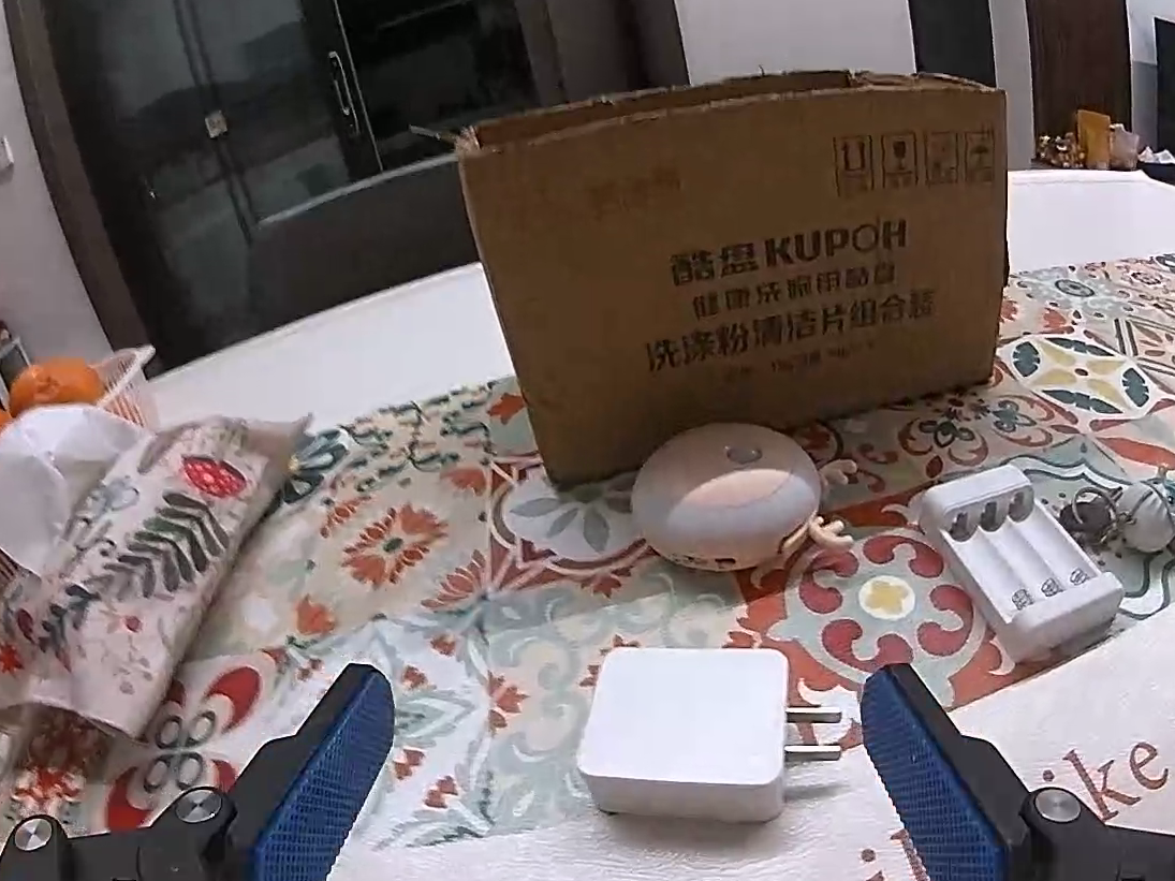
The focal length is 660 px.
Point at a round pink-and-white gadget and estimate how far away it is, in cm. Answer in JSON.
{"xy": [726, 497], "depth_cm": 22.4}
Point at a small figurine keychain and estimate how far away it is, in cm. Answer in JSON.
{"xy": [1140, 511], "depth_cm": 18.6}
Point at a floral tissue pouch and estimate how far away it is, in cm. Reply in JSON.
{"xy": [120, 548], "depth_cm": 22.7}
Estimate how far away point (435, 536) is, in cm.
28.5
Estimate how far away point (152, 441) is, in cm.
28.5
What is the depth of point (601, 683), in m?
0.181
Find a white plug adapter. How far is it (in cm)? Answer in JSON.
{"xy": [689, 736], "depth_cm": 16.2}
